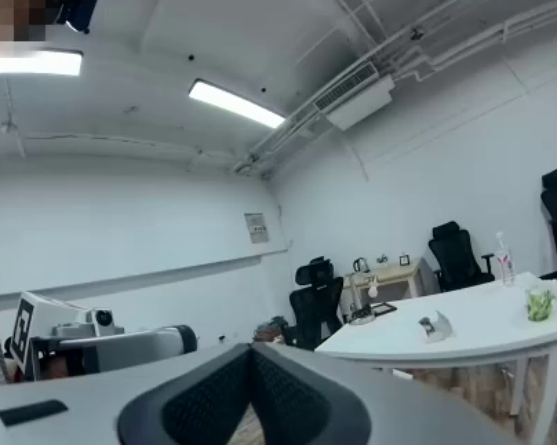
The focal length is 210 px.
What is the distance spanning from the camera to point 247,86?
2.46 metres

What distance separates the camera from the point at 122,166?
227.8cm

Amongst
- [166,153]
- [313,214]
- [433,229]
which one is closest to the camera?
[433,229]

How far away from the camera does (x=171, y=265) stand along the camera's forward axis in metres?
2.36

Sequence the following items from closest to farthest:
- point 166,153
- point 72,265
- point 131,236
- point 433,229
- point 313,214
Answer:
1. point 72,265
2. point 131,236
3. point 433,229
4. point 166,153
5. point 313,214

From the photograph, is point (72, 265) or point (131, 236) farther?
point (131, 236)

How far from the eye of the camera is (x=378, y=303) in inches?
45.07

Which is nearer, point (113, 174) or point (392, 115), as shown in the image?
point (113, 174)

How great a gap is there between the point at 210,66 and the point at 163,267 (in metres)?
2.43

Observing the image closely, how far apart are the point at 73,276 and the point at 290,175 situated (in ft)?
12.17

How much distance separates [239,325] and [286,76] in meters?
3.52

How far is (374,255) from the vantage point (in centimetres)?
301.2

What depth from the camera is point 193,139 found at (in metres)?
2.83

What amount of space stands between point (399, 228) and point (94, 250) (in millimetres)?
3842

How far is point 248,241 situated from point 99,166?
2456mm

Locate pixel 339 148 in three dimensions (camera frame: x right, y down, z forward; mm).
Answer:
(1011, -1216, 3340)

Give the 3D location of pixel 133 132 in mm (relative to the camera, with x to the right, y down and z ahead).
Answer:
(-1799, -1186, 2181)

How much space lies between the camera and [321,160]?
3570mm

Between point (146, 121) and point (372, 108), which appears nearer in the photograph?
point (146, 121)

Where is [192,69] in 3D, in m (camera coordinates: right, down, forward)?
(-0.896, -1.727, 1.935)

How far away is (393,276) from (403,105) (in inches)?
94.07

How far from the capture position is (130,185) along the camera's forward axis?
7.506 ft

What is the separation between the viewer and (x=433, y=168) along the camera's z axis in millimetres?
2468
